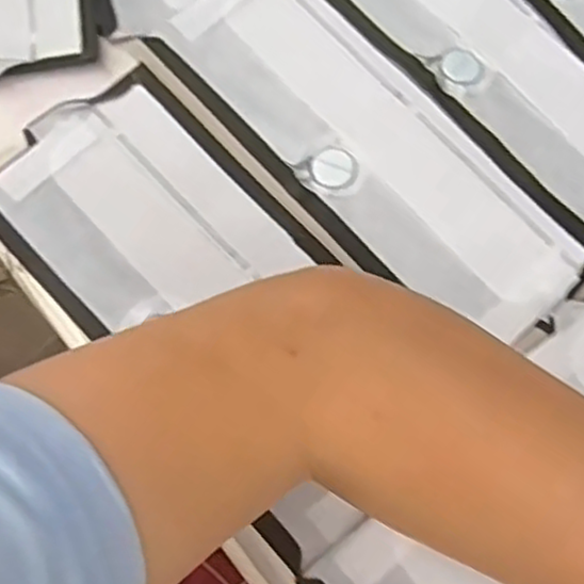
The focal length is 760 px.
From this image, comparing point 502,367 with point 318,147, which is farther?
point 318,147

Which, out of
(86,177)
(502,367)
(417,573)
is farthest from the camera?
(86,177)

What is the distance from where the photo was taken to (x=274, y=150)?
0.370 metres

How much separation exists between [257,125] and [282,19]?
0.060 m

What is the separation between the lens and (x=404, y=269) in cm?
35.7

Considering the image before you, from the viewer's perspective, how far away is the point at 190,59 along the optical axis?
39.1 centimetres

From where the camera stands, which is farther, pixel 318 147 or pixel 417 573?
pixel 318 147

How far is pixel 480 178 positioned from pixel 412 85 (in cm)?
5.7

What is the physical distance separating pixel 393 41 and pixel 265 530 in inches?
9.64

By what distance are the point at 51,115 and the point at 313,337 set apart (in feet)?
0.713

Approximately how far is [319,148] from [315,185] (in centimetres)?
1.9

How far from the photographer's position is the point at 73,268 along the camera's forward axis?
35.5 cm

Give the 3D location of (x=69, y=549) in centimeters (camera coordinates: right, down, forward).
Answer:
(-5.3, 6.2, 17.7)

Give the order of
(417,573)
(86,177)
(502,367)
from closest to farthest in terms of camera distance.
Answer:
(502,367) < (417,573) < (86,177)

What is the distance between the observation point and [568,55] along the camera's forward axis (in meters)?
0.393

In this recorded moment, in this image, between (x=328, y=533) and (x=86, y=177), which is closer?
(x=328, y=533)

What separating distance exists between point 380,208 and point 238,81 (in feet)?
0.315

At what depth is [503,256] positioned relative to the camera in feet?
1.169

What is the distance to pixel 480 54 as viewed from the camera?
0.392m

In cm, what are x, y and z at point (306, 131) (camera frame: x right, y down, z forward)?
(0.7, -7.6, 37.5)

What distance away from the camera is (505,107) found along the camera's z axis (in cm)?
38.2

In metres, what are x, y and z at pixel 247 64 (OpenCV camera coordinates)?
(-0.022, -0.111, 0.390)

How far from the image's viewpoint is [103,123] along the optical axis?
0.375 metres
